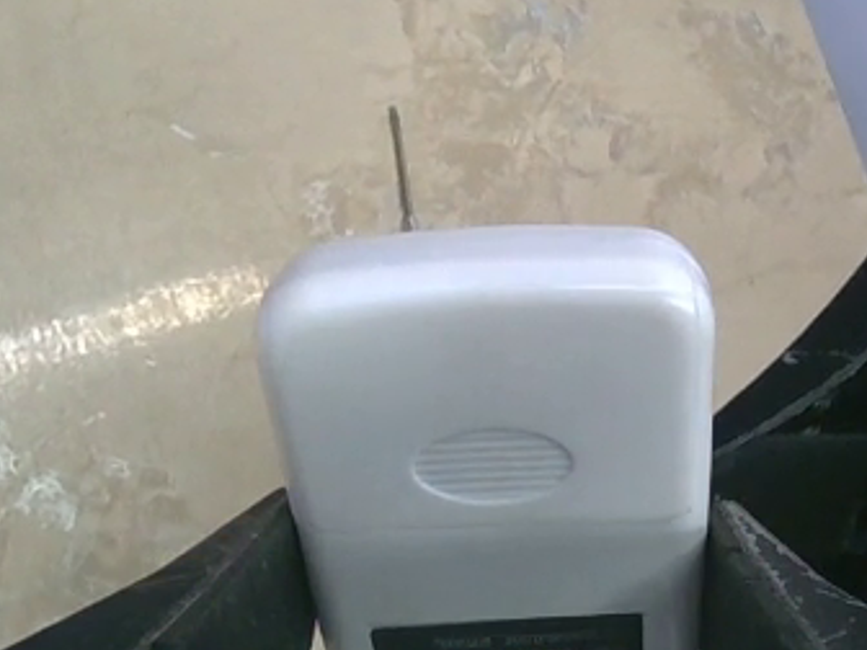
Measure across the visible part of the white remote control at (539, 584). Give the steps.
Actual span: about 5.1 cm
Edges: (310, 584), (700, 584)
Span in the image = 700 - 310 = 390 px
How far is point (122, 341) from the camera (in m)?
0.35
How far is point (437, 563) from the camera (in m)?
0.13
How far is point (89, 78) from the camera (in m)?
0.36
